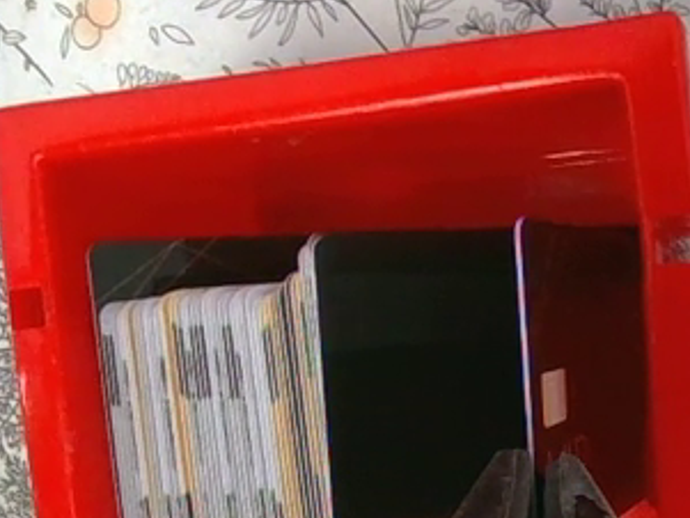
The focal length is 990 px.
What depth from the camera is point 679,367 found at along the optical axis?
14.3 centimetres

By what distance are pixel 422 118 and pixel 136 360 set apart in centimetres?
6.6

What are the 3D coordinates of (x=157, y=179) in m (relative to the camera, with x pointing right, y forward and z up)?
(-0.032, 0.185, 0.013)

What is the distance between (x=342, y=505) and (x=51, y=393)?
0.179ft

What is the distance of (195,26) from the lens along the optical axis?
0.861ft

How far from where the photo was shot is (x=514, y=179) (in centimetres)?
18.9

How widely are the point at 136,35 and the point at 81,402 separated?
0.385 feet

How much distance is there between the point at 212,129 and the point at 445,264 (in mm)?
44

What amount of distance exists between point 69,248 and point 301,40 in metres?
0.092

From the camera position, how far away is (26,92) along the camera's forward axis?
28.0 centimetres

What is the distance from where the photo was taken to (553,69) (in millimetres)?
150

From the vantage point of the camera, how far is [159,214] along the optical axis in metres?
0.194

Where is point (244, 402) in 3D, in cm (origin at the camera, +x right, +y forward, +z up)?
(-1.7, 17.7, -2.5)

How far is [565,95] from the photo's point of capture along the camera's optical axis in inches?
6.02

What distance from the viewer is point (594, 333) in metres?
0.157

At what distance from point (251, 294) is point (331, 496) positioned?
0.037 meters

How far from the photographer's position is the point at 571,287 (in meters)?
0.152

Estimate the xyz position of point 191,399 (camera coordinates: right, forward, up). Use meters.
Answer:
(-0.026, 0.179, -0.025)
